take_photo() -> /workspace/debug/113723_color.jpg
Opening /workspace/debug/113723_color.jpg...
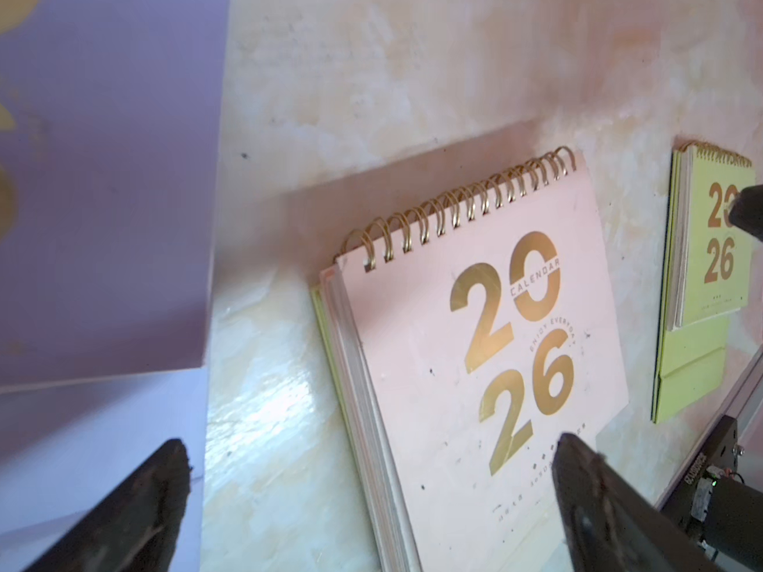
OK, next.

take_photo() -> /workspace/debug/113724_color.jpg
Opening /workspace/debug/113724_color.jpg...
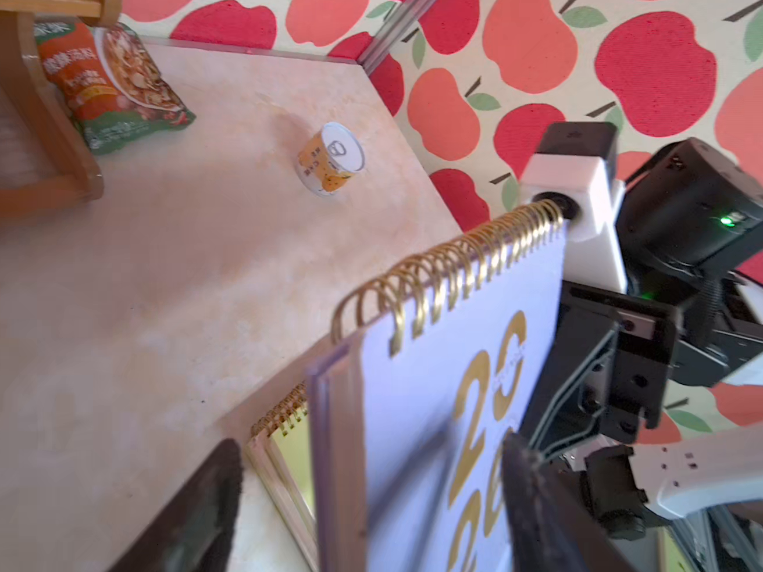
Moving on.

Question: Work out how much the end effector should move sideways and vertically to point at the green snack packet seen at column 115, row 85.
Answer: left 9.2 inches, up 1.5 inches

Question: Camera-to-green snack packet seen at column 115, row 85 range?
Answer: 14.5 inches

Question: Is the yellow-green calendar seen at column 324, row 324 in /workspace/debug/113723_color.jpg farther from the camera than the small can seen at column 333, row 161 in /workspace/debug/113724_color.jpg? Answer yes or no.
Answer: no

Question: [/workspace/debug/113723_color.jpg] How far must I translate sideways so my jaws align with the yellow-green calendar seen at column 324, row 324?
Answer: left 0.6 inches

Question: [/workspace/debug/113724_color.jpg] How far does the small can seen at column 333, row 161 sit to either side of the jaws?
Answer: left 1.6 inches

